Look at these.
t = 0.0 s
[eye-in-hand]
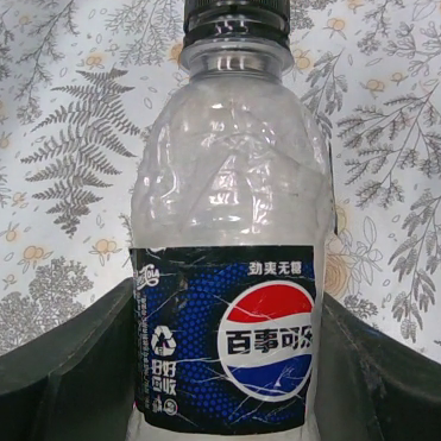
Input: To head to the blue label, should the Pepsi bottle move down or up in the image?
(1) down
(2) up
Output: 1
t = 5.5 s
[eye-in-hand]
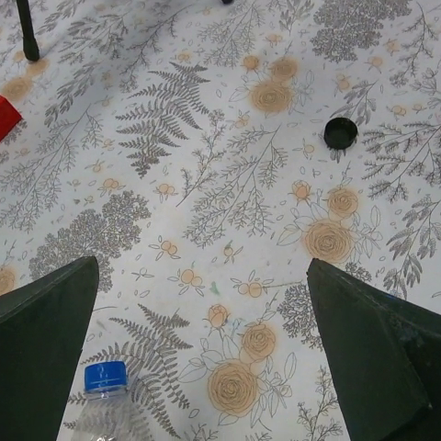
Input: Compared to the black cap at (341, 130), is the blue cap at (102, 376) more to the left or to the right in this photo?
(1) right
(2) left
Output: 2
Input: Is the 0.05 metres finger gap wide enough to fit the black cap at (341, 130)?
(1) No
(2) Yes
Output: 2
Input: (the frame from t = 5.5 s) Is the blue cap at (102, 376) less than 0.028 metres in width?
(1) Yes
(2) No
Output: 1
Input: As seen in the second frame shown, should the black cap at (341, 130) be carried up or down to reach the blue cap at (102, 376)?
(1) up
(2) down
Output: 2
